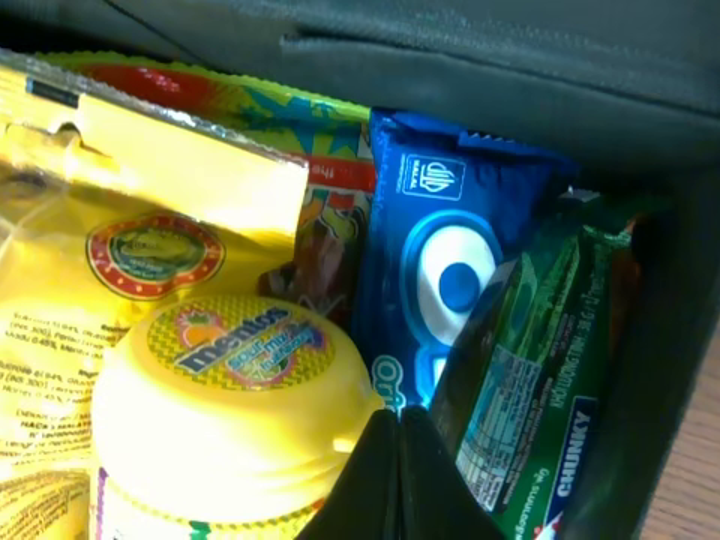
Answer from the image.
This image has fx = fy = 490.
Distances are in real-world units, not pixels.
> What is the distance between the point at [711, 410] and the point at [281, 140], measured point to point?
15.2cm
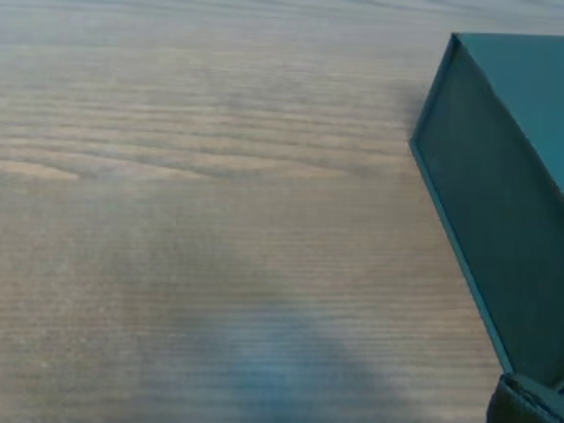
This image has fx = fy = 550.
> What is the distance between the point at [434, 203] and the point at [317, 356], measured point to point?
12.9cm
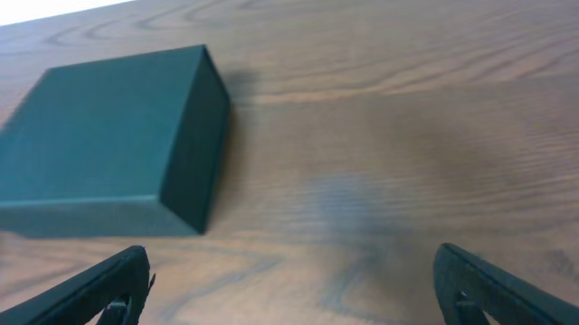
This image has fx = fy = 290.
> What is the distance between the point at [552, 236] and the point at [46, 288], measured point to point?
44.5cm
